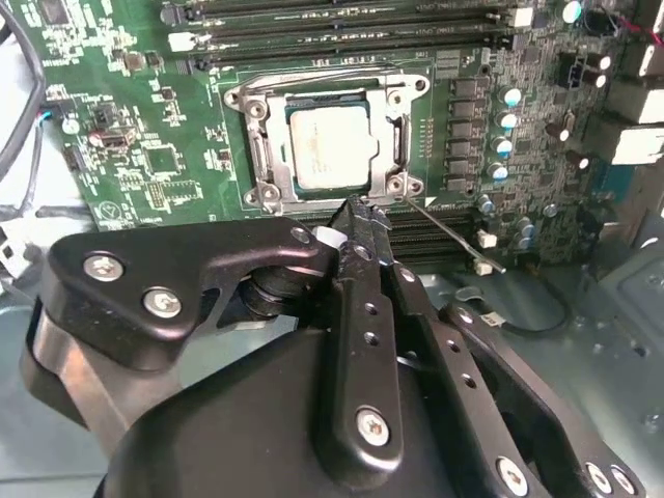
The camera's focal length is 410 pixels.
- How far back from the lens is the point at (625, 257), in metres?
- 0.228 m
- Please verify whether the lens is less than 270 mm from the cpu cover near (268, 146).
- Yes
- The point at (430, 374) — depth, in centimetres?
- 8.5 cm
